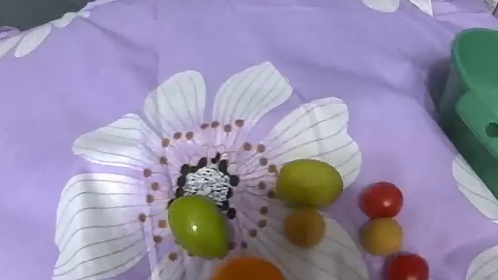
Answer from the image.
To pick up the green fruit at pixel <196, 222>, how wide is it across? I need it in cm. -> 3.6
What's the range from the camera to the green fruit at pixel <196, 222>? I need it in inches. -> 7.9
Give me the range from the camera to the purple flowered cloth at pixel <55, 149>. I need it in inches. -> 9.5
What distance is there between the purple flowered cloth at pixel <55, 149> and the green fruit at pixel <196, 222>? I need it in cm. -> 15.4
